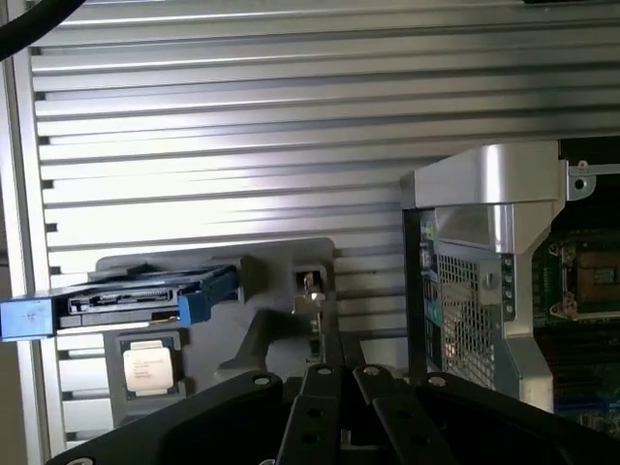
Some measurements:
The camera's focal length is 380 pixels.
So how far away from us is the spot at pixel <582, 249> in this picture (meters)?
Approximately 0.342 meters.
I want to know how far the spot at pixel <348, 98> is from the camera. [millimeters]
Approximately 349 millimeters.
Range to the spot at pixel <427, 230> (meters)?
Approximately 0.318 meters.
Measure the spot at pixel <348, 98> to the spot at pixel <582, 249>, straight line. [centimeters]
Approximately 25.4 centimeters.
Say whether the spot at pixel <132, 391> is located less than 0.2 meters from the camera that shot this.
No.
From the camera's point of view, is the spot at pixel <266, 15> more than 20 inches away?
No.
